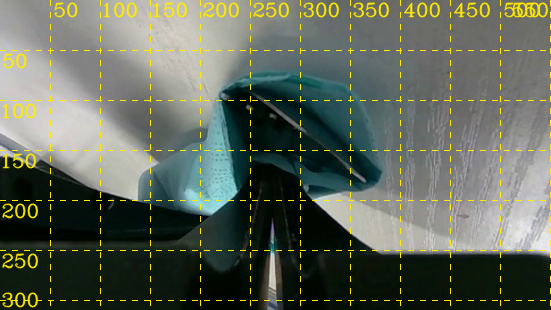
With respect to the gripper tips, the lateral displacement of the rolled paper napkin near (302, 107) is 8mm right.
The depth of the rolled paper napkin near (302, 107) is 111mm.
